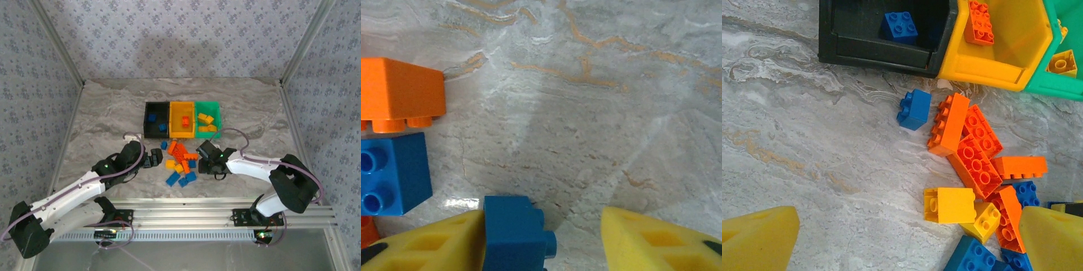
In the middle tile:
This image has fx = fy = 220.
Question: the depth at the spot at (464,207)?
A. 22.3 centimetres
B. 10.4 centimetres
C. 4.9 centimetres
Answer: B

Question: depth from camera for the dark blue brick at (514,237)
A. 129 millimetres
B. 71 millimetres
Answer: B

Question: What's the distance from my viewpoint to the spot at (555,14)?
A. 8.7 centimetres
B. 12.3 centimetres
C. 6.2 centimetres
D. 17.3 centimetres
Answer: A

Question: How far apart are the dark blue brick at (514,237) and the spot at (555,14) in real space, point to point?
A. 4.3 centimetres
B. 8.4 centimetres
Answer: B

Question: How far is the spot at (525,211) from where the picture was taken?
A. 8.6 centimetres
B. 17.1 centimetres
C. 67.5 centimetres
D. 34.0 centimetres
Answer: A

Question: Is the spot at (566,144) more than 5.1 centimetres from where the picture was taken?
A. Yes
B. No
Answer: A

